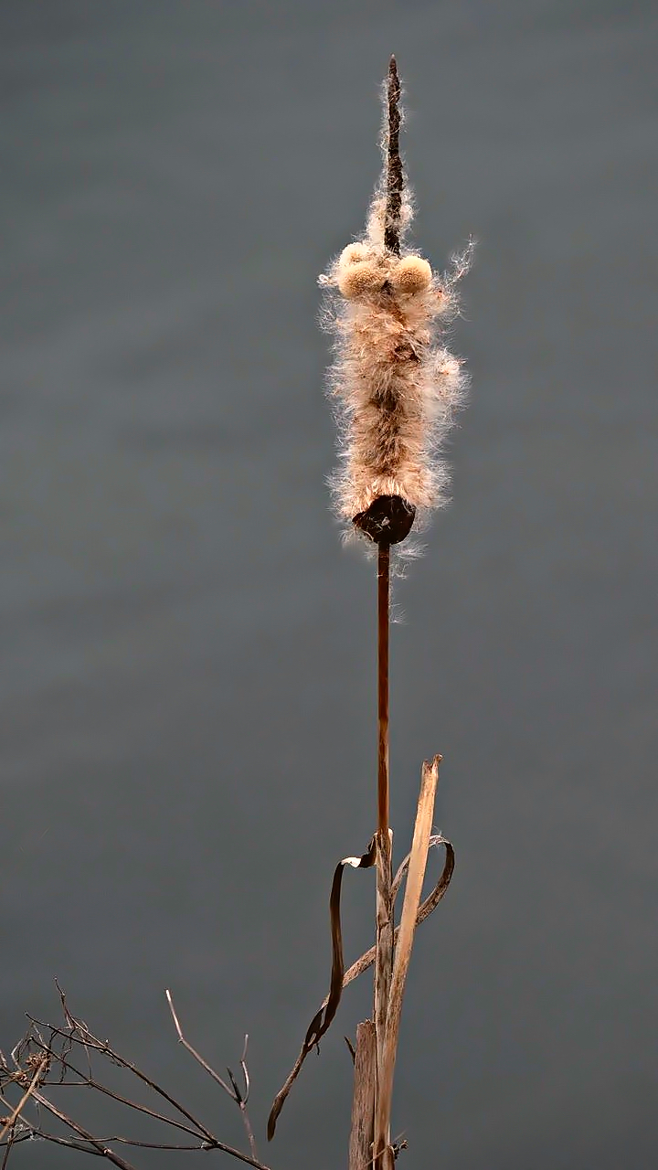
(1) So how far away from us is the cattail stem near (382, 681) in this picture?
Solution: approx. 33 inches
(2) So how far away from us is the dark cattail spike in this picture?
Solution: approx. 32 inches
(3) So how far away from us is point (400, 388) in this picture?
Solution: approx. 33 inches
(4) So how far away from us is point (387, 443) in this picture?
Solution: approx. 33 inches
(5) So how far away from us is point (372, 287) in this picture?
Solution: approx. 32 inches
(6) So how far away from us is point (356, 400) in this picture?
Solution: approx. 33 inches
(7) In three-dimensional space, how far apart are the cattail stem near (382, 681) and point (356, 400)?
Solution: approx. 5 inches
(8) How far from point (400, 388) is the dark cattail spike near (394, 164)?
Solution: approx. 4 inches
